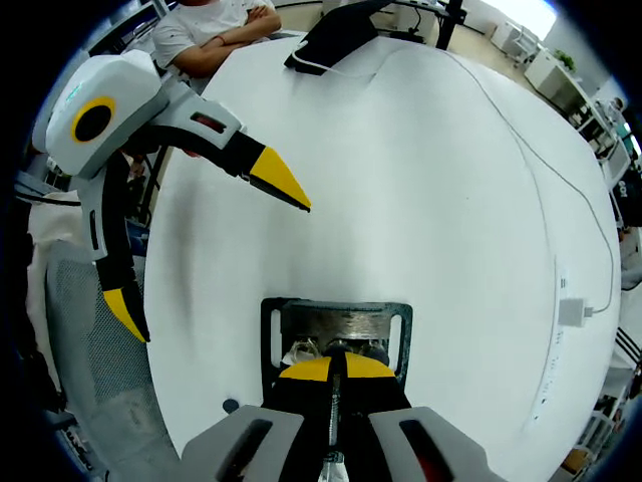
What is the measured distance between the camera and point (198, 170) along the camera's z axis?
0.212 meters

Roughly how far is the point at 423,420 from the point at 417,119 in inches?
11.28

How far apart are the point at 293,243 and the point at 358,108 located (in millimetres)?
184

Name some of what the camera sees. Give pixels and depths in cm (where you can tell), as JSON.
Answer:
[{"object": "dark metal vise", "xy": [390, 319]}, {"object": "charger", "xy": [572, 311]}, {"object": "loose dark rubber stopper", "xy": [230, 406], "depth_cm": 16.3}]

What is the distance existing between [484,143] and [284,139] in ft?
0.863

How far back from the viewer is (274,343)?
0.591 ft

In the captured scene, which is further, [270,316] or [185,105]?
[270,316]

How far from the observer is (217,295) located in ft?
0.623

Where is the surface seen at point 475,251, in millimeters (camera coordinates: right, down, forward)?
(152, -4, 187)

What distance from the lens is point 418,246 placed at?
0.190 m

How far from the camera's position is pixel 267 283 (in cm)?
19.0

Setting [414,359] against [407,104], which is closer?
[414,359]

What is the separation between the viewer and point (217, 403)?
17.3 centimetres

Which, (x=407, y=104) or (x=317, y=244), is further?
(x=407, y=104)

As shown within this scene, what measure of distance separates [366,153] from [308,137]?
68 mm

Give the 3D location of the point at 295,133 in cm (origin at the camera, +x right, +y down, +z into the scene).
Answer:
(-4.1, -14.0, 21.3)

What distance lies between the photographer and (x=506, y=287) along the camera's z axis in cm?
18.0

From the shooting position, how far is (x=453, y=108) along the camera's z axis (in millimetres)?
214
